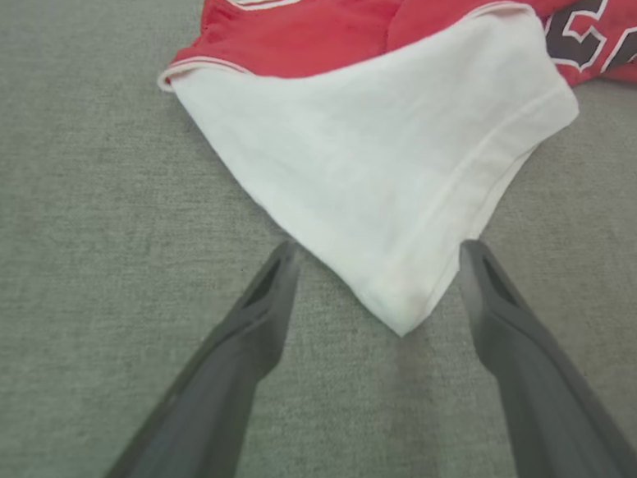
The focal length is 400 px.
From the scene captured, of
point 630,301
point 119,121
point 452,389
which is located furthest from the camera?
point 119,121

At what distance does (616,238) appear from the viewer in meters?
0.153

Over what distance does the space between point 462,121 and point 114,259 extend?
0.420 ft

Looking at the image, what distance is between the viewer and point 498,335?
3.04 inches

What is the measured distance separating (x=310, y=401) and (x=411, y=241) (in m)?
0.058

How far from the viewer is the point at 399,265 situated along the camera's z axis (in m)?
0.130

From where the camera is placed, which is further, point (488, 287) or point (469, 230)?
point (469, 230)

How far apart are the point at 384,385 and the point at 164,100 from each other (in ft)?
0.462

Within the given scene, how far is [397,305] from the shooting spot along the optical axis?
12.5cm

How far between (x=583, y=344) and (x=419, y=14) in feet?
0.514

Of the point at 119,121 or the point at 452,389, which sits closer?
the point at 452,389

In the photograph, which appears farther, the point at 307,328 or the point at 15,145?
the point at 15,145

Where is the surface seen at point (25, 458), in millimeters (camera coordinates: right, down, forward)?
(-70, 53, 105)

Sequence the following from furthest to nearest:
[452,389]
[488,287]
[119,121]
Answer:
1. [119,121]
2. [452,389]
3. [488,287]

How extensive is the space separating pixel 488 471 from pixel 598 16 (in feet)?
0.760

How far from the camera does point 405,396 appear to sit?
11.7 cm

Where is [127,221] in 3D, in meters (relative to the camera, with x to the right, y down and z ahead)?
(-0.062, -0.006, 0.140)

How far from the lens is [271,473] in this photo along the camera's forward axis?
0.106 meters

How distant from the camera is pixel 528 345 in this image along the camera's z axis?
71 millimetres

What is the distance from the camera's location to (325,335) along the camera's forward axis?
0.407 ft

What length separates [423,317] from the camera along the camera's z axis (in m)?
0.127

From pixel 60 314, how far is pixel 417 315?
0.104 metres

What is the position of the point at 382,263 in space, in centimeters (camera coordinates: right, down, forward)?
(2.1, 0.8, 13.0)
